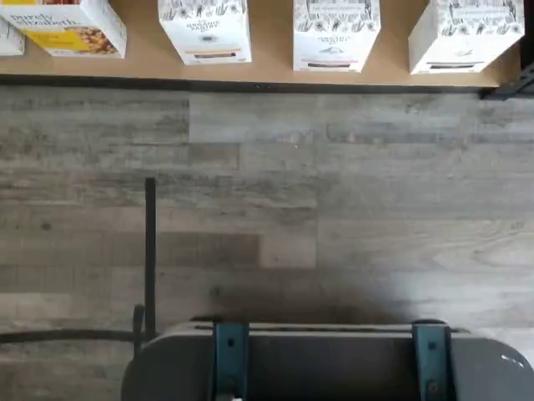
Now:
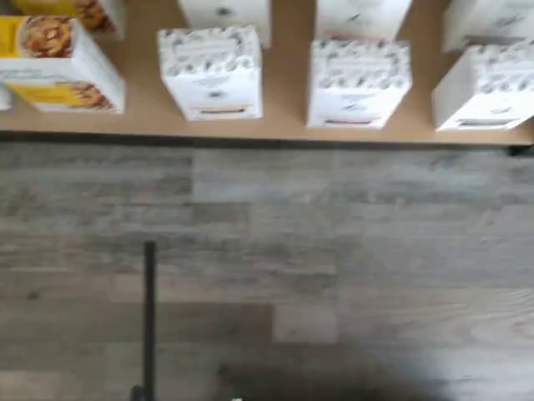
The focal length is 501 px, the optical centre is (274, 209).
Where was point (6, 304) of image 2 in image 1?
[22, 232]
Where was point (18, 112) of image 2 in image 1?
[32, 57]
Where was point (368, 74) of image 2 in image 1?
[343, 18]
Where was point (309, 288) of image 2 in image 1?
[294, 220]
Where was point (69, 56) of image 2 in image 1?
[78, 2]
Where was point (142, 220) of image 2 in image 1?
[143, 159]
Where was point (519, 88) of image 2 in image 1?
[477, 31]
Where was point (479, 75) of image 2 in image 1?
[442, 19]
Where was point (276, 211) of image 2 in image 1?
[264, 151]
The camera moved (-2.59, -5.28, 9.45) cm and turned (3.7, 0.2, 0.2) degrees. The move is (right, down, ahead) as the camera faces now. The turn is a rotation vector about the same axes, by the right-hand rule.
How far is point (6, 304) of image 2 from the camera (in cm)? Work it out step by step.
In image 1: (22, 232)
Lens distortion: small
Without the rotation = (22, 232) rotated by (-3.7, -0.2, -0.2) degrees = (19, 266)
Disparity in y = 266 − 304 = -38 px
Pixels from centre = 266 − 209 = 57 px
Depth = (focal length × move down − pixels from centre × move ahead) ÷ disparity = (501 × (-5.28) − 57 × 9.45) ÷ (-38) = (-2645.28 − 538.65) ÷ (-38) = -3183.93 ÷ (-38) = 83.8 cm
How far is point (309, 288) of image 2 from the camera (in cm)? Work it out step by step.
In image 1: (294, 220)
Lens distortion: small
Without the rotation = (294, 220) rotated by (-3.7, -0.2, -0.2) degrees = (292, 252)
Disparity in y = 252 − 288 = -36 px
Pixels from centre = 252 − 209 = 43 px
Depth = (focal length × move down − pixels from centre × move ahead) ÷ disparity = (501 × (-5.28) − 43 × 9.45) ÷ (-36) = (-2645.28 − 406.35) ÷ (-36) = -3051.63 ÷ (-36) = 84.8 cm
